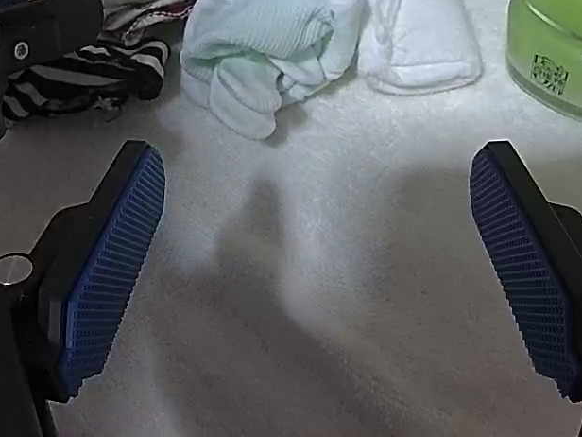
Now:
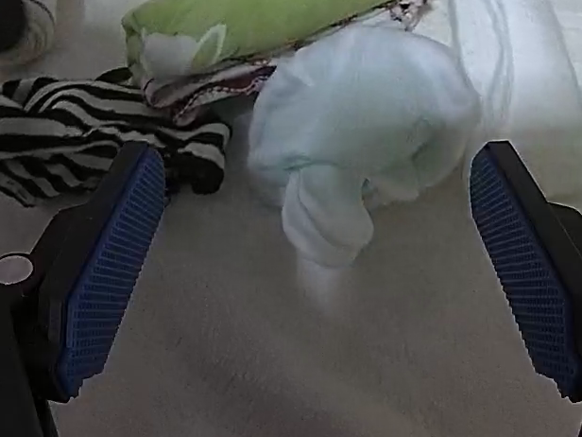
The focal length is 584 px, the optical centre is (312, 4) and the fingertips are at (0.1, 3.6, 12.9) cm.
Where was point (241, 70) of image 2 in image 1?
out of view
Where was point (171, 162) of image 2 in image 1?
[122, 76]
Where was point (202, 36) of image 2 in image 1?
out of view
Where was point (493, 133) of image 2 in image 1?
[386, 37]
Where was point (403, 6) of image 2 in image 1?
out of view
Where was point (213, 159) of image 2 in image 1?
[153, 66]
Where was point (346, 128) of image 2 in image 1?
[256, 23]
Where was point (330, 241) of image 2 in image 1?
[249, 109]
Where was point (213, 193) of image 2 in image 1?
[155, 98]
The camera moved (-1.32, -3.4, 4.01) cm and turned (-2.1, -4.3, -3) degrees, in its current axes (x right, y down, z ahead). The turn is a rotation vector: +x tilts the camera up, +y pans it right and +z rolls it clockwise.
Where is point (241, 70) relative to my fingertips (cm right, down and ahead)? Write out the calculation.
Match in image 1: out of view, so can't triangulate
Depth by eye ≈ 18.9 cm
Right of the camera = (x - centre x) × depth / focal length = (241 - 312) × 18.9 / 584 = -2.3 cm
Down from the camera = (y - centre y) × depth / focal length = (70 - 4) × 18.9 / 584 = 2.1 cm
From the fingertips = (right, down, depth) - fingertips = (-2.3, 2.1, 18.9) - (0.1, 3.6, 12.9) = (-2.4, -1.5, 6.0) cm
Would closing now pinch that exact spot? no
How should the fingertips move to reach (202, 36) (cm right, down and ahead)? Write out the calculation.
Match in image 1: out of view, so can't triangulate
Depth by eye ≈ 17.8 cm
Right of the camera = (x - centre x) × depth / focal length = (202 - 312) × 17.8 / 584 = -3.4 cm
Down from the camera = (y - centre y) × depth / focal length = (36 - 4) × 17.8 / 584 = 1.0 cm
From the fingertips = (right, down, depth) - fingertips = (-3.4, 1.0, 17.8) - (0.1, 3.6, 12.9) = (-3.5, -2.6, 4.9) cm
Would closing now pinch that exact spot? no
